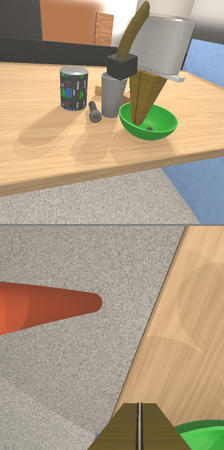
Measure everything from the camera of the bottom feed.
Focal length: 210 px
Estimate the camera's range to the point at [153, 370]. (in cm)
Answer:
17.7 centimeters
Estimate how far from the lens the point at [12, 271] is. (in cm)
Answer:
103.1 centimeters
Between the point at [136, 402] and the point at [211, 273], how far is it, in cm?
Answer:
12.9 centimeters
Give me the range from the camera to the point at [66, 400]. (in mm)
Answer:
1103 millimeters
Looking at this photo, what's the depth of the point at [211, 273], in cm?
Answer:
15.6 centimeters
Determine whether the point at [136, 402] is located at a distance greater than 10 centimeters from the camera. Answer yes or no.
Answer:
Yes
